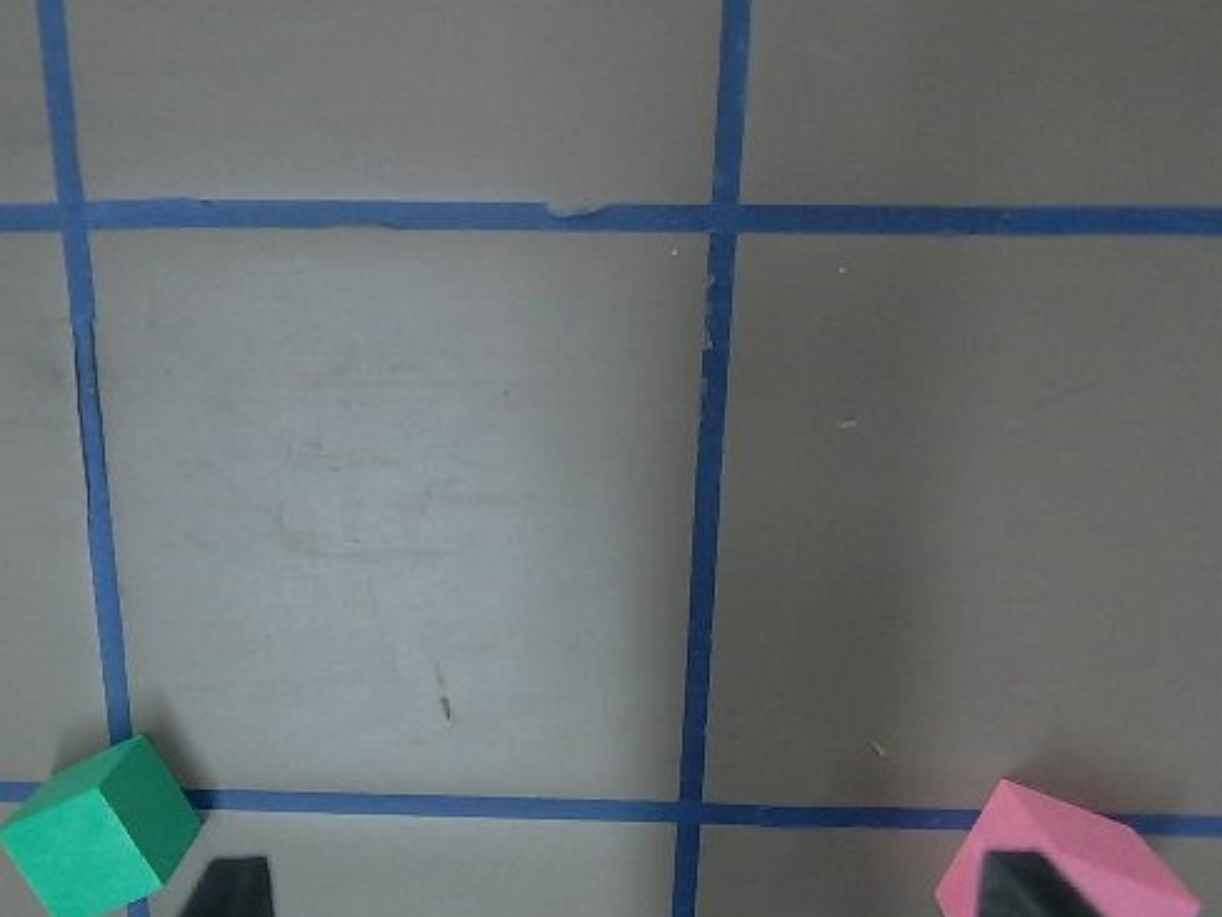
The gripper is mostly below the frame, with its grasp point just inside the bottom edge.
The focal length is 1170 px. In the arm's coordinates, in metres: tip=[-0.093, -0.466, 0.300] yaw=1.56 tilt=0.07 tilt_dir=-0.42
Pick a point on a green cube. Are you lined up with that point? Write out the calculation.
Green cube: pixel (98, 830)
Where the gripper would land: (609, 480)
Error right in the picture ≈ -0.195 m
Error up in the picture ≈ -0.124 m
Picture right, in the arm's axes = (cos(yaw), sin(yaw)) = (cos(1.56), sin(1.56)) = (0.011, 1.000)
Picture up, in the arm's axes = (-sin(yaw), cos(yaw)) = (-1.000, 0.011)
Move = error right × picture right + error up × picture up = -0.195 × (0.011, 1.000) + (-0.124) × (-1.000, 0.011) = (0.122, -0.196) m
Goal = tip + move = (-0.093, -0.466) + (0.122, -0.196) = (0.029, -0.662) m
Length of the move = √(0.122² + (-0.196)²) = 0.231 m
Lined up (within 0.02 m)? 0.231 ≥ 0.02, so no
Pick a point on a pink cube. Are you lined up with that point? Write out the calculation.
Pink cube: pixel (1100, 863)
Where the gripper would land: (609, 480)
Error right in the picture ≈ 0.180 m
Error up in the picture ≈ -0.135 m
Picture right, in the arm's axes = (cos(yaw), sin(yaw)) = (cos(1.56), sin(1.56)) = (0.011, 1.000)
Picture up, in the arm's axes = (-sin(yaw), cos(yaw)) = (-1.000, 0.011)
Move = error right × picture right + error up × picture up = 0.180 × (0.011, 1.000) + (-0.135) × (-1.000, 0.011) = (0.137, 0.179) m
Goal = tip + move = (-0.093, -0.466) + (0.137, 0.179) = (0.044, -0.287) m
Length of the move = √(0.137² + 0.179²) = 0.225 m
Lined up (within 0.02 m)? 0.225 ≥ 0.02, so no
